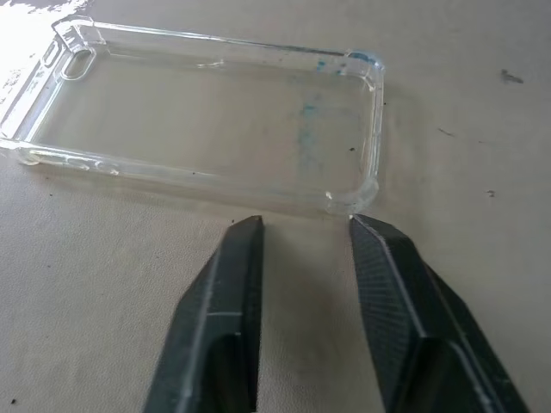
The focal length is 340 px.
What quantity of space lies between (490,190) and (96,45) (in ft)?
0.508

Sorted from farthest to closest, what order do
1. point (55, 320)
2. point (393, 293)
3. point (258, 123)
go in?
1. point (258, 123)
2. point (55, 320)
3. point (393, 293)

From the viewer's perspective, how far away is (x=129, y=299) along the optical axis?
96mm

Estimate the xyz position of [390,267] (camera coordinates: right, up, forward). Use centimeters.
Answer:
(2.7, -1.4, 8.0)

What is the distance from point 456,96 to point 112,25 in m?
0.140

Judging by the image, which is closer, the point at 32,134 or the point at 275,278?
the point at 275,278

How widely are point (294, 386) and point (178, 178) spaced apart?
77mm

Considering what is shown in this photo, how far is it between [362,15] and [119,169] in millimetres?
116

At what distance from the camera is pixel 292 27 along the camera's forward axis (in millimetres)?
137

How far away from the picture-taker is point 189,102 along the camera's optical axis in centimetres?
11.7

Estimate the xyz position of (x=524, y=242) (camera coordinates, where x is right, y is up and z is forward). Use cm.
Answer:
(7.4, -1.0, 10.0)

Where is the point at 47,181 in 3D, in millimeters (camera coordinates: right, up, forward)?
(-82, 9, 121)

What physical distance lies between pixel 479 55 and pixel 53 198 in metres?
0.167

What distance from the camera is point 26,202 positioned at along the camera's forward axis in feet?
0.387

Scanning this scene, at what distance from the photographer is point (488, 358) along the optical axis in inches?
2.42

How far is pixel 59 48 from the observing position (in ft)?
0.435

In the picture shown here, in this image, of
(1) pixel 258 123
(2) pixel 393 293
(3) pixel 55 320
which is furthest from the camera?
(1) pixel 258 123

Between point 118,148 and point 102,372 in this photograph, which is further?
point 118,148

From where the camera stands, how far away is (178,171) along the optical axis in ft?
0.398

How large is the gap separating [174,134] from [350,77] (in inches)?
2.66

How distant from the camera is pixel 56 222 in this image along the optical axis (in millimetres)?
106

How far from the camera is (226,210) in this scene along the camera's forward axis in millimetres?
116

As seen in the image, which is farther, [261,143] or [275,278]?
[261,143]
